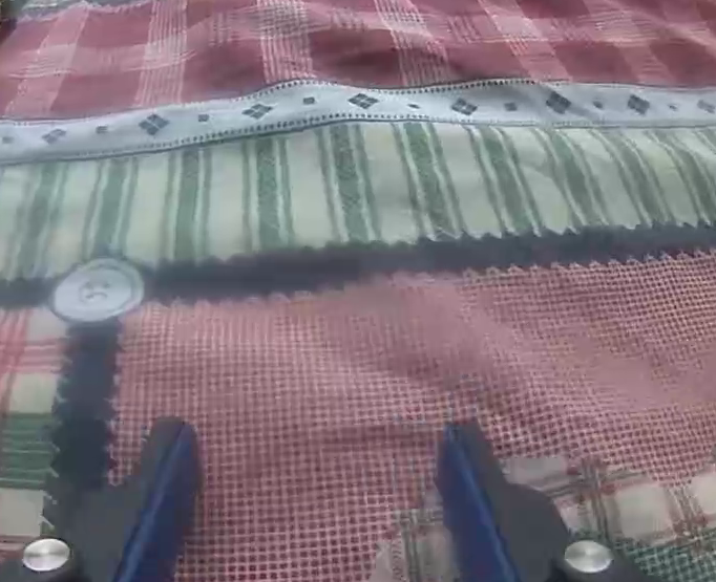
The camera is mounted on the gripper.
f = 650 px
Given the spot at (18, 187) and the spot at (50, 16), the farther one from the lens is the spot at (50, 16).
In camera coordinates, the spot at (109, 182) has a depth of 17.8 cm.
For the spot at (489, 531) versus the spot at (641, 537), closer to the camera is the spot at (489, 531).
